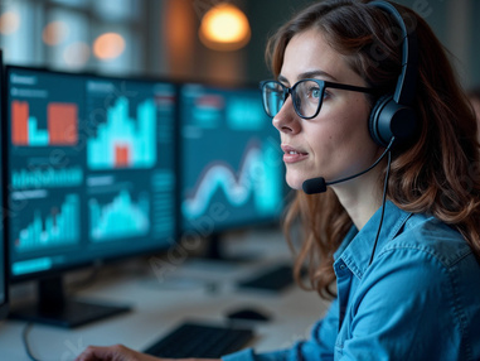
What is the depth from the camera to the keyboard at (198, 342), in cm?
123.5
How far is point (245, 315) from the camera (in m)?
1.422
